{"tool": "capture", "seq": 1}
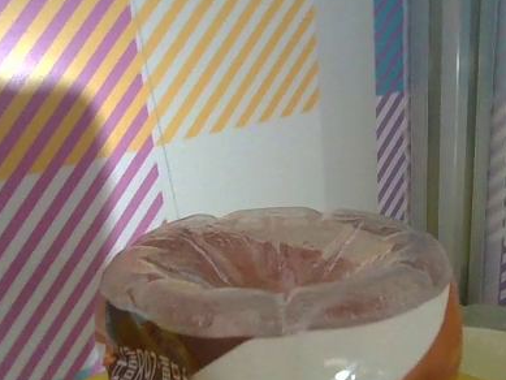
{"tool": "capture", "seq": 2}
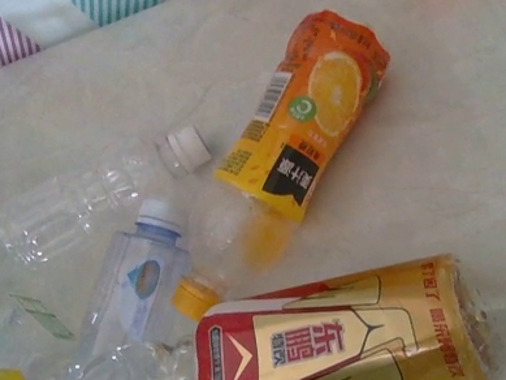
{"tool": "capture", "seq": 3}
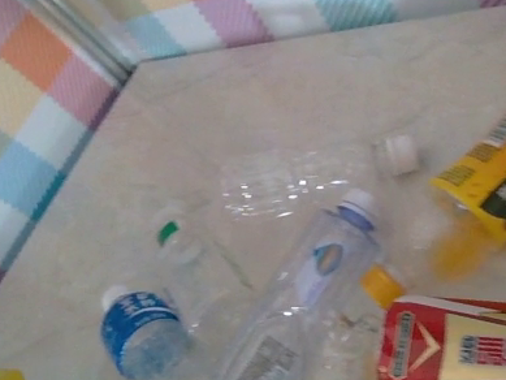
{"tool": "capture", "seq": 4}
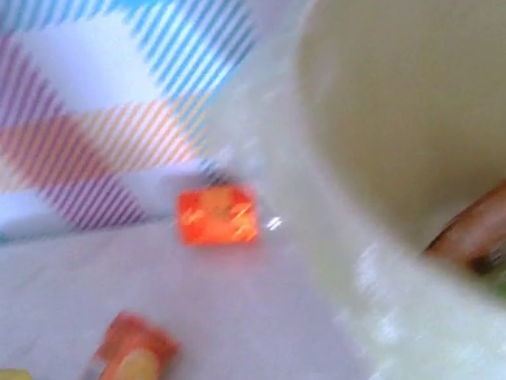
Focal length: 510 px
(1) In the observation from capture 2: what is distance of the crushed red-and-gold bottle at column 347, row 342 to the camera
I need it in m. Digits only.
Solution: 0.228
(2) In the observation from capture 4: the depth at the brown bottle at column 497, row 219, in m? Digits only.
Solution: 0.423
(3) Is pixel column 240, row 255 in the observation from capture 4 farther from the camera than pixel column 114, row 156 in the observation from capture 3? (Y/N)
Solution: N
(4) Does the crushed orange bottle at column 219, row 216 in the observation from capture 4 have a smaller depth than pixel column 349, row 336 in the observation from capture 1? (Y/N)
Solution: N
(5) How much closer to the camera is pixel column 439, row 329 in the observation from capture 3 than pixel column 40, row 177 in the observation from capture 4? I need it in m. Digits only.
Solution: 0.254
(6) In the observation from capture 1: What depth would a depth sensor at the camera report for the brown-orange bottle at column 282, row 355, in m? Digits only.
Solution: 0.058
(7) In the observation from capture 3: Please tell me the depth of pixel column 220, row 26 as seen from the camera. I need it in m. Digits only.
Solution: 0.691
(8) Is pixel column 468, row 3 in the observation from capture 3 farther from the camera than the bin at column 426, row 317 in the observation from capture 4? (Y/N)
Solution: Y
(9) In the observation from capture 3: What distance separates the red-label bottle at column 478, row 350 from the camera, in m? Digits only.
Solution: 0.251
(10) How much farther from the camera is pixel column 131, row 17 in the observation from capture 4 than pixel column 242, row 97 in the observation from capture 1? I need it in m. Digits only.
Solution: 0.144
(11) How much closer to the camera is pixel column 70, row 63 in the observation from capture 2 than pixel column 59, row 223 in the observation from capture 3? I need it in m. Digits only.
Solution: 0.162
